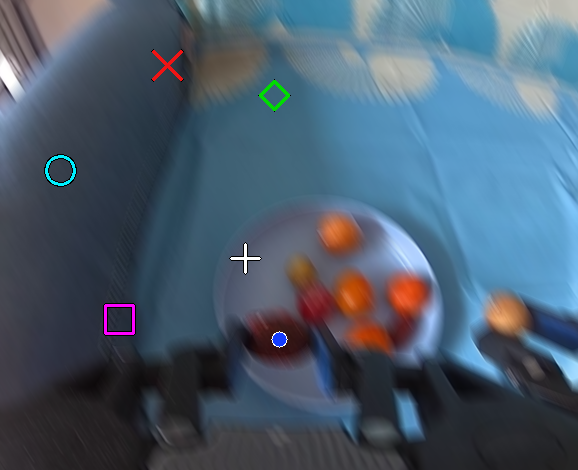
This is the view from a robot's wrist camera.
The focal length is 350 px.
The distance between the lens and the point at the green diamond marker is 19.4 in.
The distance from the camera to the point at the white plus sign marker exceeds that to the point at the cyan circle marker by 3.2 in.
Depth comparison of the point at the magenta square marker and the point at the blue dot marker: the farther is the point at the magenta square marker.
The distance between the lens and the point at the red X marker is 16.7 in.
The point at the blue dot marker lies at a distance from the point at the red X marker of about 17.3 in.
